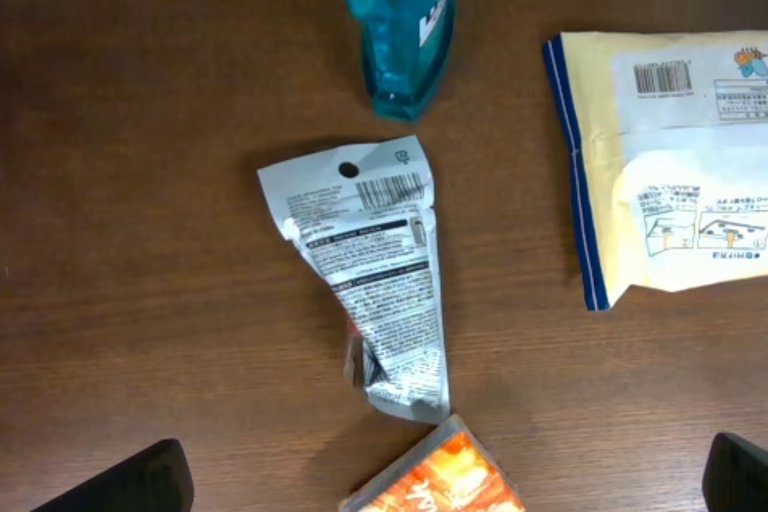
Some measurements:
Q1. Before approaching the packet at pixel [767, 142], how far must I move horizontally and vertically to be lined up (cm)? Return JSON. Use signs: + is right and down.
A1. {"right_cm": 14.6, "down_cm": -2.3}

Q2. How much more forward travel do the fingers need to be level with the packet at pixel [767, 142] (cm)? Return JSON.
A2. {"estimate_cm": 17.3}

